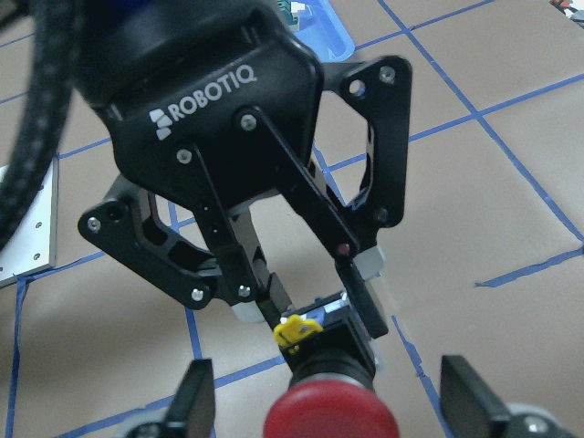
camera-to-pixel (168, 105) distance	13.8 centimetres
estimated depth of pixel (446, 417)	13.5 centimetres
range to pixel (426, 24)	76.3 centimetres
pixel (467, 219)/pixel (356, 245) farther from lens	pixel (467, 219)
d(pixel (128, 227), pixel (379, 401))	11.1 centimetres
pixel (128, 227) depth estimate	16.6 centimetres
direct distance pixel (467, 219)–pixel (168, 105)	48.2 centimetres
